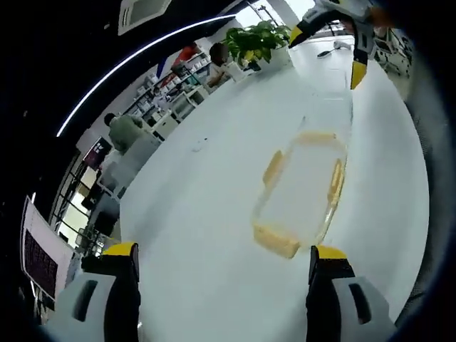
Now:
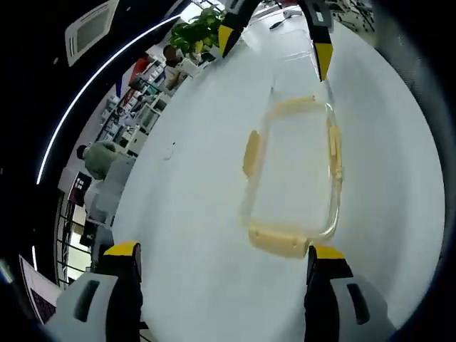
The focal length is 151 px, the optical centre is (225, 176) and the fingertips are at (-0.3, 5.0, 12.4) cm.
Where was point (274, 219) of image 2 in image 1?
[276, 223]
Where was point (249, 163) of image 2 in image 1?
[268, 177]
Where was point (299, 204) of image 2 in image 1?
[299, 216]
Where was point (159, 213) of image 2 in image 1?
[176, 199]
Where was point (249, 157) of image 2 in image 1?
[270, 172]
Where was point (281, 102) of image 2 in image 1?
[309, 131]
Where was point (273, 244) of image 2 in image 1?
[270, 242]
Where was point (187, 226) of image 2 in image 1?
[200, 215]
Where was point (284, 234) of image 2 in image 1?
[281, 234]
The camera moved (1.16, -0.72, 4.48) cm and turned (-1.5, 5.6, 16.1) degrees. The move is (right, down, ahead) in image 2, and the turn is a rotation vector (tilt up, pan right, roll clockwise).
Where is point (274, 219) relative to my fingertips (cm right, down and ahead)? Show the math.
In image 1: (276, 223)
Lens distortion: small
Corrected for the turn = (276, 223) rotated by (1.5, -5.6, -16.1) degrees = (270, 204)
Shift in y = 204 - 219 = -15 px
Pixels from centre = 204 - 176 = 28 px
Depth = (focal length * move down - pixels from centre * move ahead) / shift = (151 * (-0.72) - 28 * 4.48) / (-15) = (-108.72 - 125.44) / (-15) = -234.16 / (-15) = 15.6 cm
Right of the camera: about 5.4 cm
Down from the camera: about 4.8 cm
From the fingertips = (right, down, depth) - fingertips = (5.4, 4.8, 15.6) - (-0.3, 5.0, 12.4) = (5.7, -0.2, 3.2) cm
Between the fingers? no
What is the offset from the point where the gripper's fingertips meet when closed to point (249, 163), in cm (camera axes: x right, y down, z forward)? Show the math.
In image 1: (268, 177)
Lens distortion: small
Corrected for the turn = (268, 177) rotated by (1.5, -5.6, -16.1) degrees = (251, 163)
Shift in x = 251 - 249 = 2 px, too small to triangulate
Depth by eye: about 17.8 cm
Right of the camera = (x - centre x) * depth / focal length = (249 - 225) * 17.8 / 151 = 2.8 cm
Down from the camera = (y - centre y) * depth / focal length = (163 - 176) * 17.8 / 151 = -1.5 cm
From the fingertips = (right, down, depth) - fingertips = (2.8, -1.5, 17.8) - (-0.3, 5.0, 12.4) = (3.1, -6.5, 5.4) cm
Between the fingers? no
